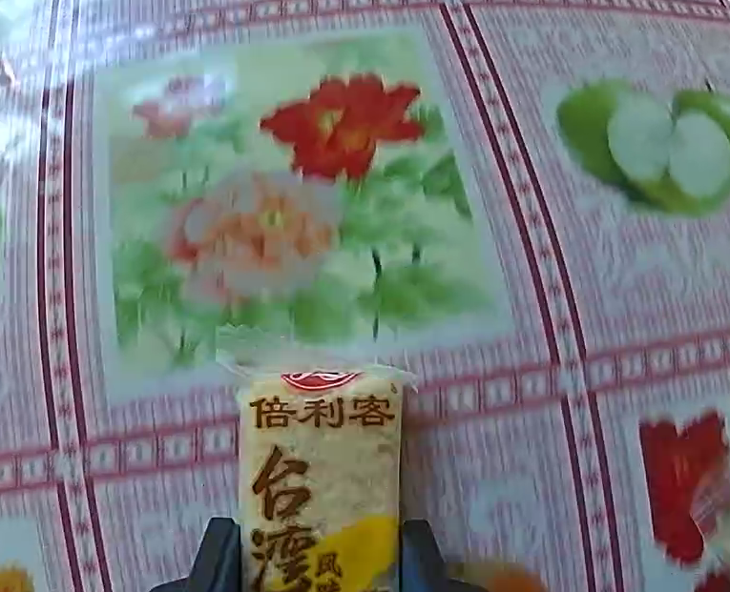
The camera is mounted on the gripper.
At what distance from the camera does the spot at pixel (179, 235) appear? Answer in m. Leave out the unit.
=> 0.128
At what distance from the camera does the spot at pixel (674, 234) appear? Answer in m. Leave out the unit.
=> 0.138
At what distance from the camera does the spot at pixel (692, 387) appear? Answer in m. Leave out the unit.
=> 0.127
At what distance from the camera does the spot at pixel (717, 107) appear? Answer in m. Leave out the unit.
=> 0.154
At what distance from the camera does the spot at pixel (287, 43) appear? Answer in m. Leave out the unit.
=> 0.146
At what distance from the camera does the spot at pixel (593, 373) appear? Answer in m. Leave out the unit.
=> 0.126
